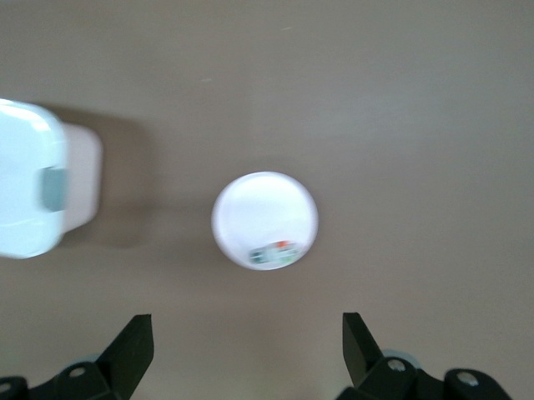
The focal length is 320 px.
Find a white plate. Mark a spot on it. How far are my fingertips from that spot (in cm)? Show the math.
Where the fingertips would meet: pixel (247, 318), depth ≈ 16.4 cm
White plate: pixel (265, 217), depth ≈ 60.9 cm
Ahead = object depth - fingertip depth = 60.9 - 16.4 = 44.5 cm
Right of the fingertips ≈ 0.5 cm
Down from the fingertips ≈ -2.9 cm
Distance = √(ahead² + right² + down²) = √(44.5² + 0.5² + (-2.9)²) = 44.6 cm
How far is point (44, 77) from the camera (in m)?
0.616
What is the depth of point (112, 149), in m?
0.625
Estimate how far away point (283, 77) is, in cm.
57.7
